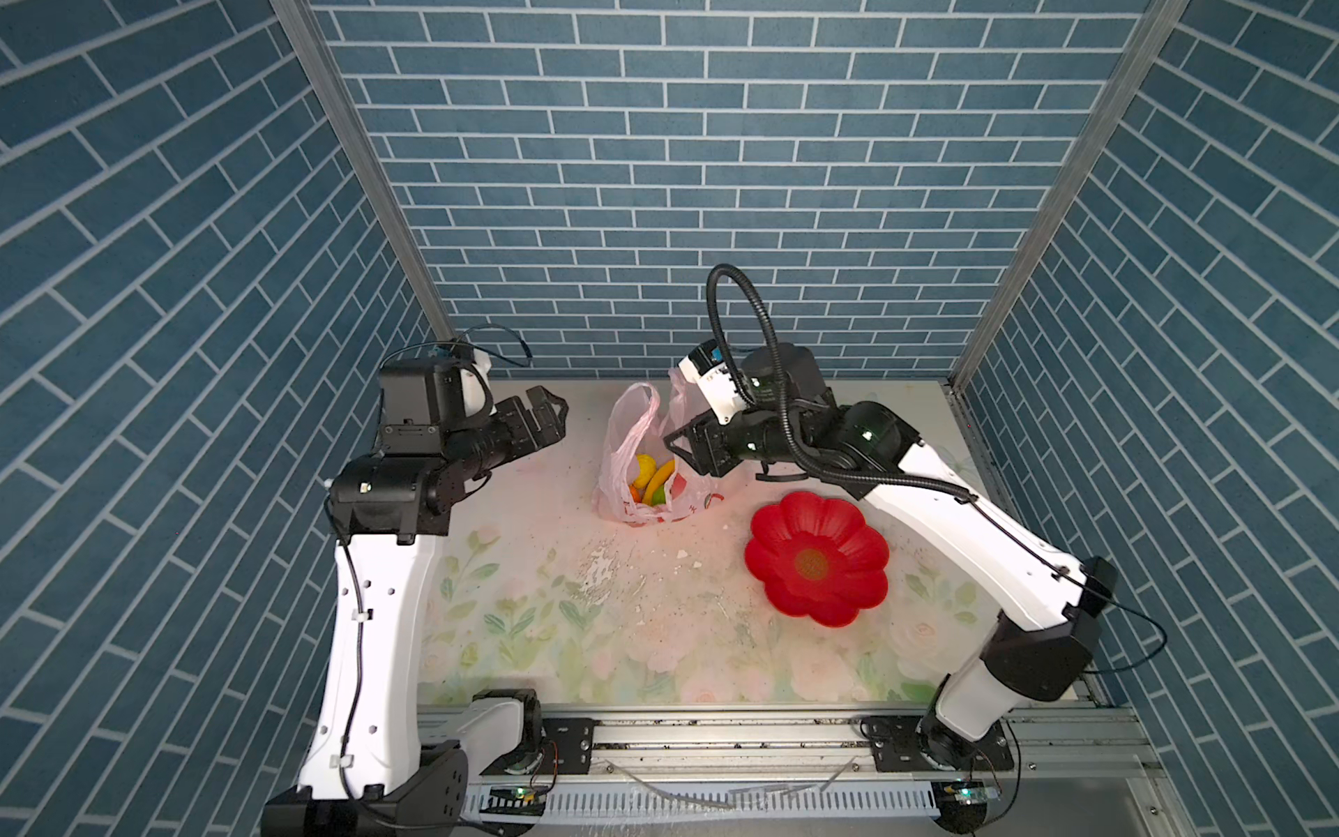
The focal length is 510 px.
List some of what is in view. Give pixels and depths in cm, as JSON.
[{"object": "red flower-shaped plate", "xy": [817, 558], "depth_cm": 94.7}, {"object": "yellow fake banana", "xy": [646, 477], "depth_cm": 101.1}, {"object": "aluminium base rail", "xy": [826, 771], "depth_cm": 74.4}]
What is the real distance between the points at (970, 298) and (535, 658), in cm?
110.0
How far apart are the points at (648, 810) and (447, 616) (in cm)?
44.8
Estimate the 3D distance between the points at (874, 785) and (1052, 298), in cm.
88.4
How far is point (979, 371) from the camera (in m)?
1.207
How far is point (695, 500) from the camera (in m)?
0.896
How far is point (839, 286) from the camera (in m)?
1.071
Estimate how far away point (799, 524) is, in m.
0.984
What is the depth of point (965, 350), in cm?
120.5
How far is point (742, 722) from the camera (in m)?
0.787
